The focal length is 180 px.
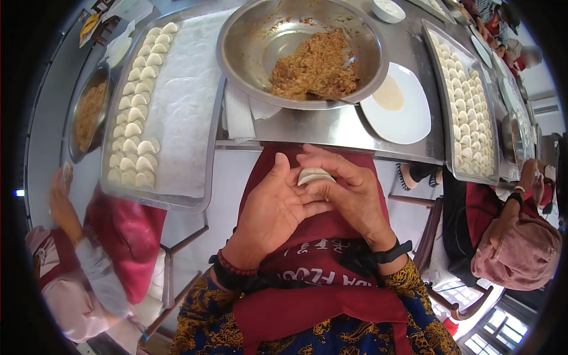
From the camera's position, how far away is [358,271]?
0.837ft

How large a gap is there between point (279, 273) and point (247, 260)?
0.087 metres

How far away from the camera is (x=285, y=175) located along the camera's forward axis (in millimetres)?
220

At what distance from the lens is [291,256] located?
11.66 inches

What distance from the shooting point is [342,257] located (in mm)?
260

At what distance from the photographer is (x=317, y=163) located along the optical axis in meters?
0.219

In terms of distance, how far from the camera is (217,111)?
254mm

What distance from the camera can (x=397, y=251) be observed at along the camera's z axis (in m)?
0.228

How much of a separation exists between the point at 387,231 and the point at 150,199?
0.396 metres

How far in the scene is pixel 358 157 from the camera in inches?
16.44

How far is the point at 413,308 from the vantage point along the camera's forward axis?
0.183 metres

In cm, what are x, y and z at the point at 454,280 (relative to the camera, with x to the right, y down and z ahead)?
(69.8, 44.1, 45.2)

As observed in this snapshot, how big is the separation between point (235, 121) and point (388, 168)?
0.941 meters

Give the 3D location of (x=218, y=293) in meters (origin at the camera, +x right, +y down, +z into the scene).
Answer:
(-0.112, 0.170, 0.215)

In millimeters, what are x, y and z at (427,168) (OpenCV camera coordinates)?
(641, -52, 698)
